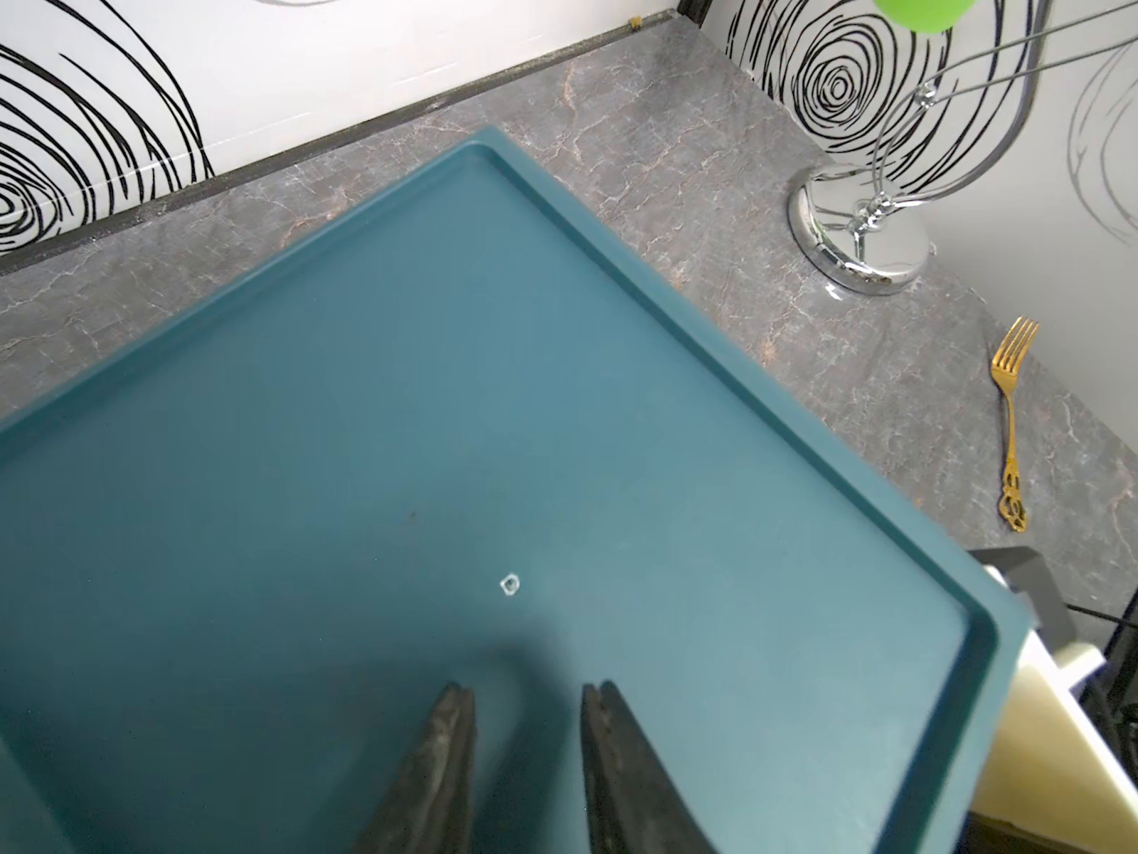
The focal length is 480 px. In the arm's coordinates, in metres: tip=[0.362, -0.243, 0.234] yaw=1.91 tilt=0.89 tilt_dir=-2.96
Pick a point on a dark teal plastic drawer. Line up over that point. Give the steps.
Dark teal plastic drawer: at (173, 600)
Spot straight below the gripper: (527, 702)
Error right in the image ≈ -0.073 m
Error up in the image ≈ 0.018 m
Image right, in the arm's axes = (cos(yaw), sin(yaw)) = (cos(1.91), sin(1.91)) = (-0.333, 0.943)
Image up, in the arm's axes = (-sin(yaw), cos(yaw)) = (-0.943, -0.333)
Move = error right × image right + error up × image up = -0.073 × (-0.333, 0.943) + 0.018 × (-0.943, -0.333) = (0.007, -0.075) m
Goal = tip + move = (0.362, -0.243) + (0.007, -0.075) = (0.369, -0.318) m
Length of the move = √(0.007² + (-0.075)²) = 0.075 m
Lined up to begin with (within 0.02 m)? 0.075 ≥ 0.02, so no
